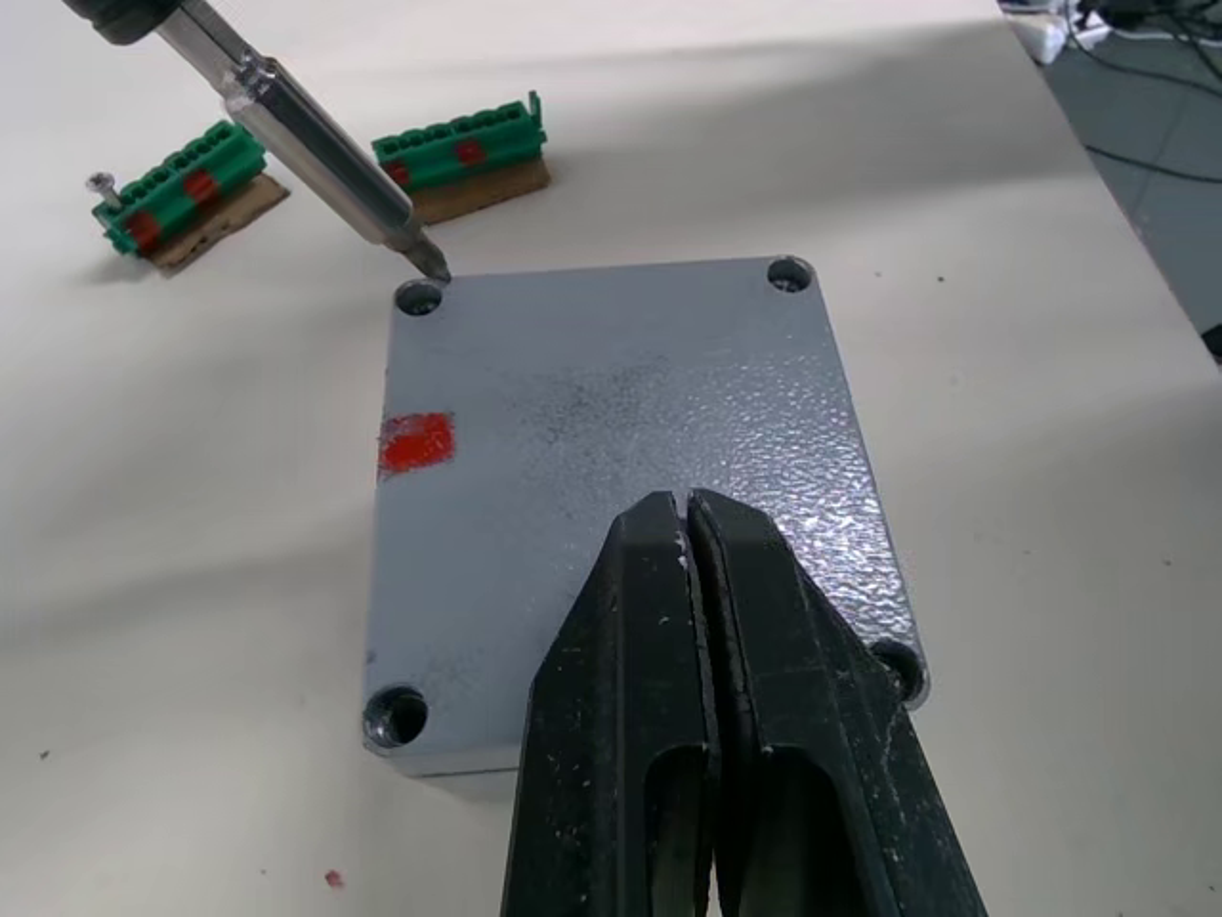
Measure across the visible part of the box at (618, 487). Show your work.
Actual span: about 7.0 cm
Edge pixels: (374, 554), (858, 423)
Span in the image = sqrt((858 - 374)^2 + (554 - 423)^2) = 501 px
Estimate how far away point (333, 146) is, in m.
0.119
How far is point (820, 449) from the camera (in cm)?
10.6
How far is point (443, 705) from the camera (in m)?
0.087
